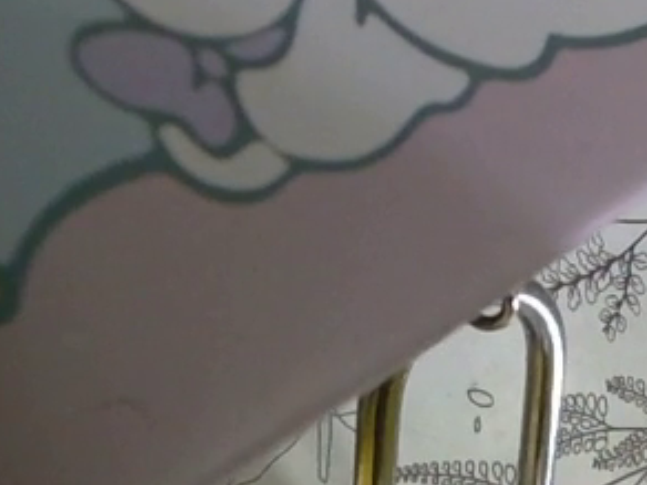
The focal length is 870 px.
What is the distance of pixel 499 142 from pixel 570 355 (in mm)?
94

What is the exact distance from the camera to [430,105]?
0.049m

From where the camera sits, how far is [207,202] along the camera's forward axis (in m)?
0.043

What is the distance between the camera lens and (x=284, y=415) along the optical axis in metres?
0.042

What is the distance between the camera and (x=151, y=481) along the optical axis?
0.131 feet

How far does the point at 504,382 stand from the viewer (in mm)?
130

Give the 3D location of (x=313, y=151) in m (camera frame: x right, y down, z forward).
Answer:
(0.000, -0.005, 0.046)

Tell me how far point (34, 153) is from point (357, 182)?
16mm

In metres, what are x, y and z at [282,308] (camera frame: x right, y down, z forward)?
(-0.002, 0.003, 0.043)

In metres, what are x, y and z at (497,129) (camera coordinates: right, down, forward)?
(0.010, -0.007, 0.050)

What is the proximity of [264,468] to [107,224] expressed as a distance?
7.9cm

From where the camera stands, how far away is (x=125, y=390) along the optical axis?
4.0cm

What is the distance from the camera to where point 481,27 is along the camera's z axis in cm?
5.1

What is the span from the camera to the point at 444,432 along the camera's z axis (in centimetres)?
12.5

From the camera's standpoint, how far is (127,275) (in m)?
0.042
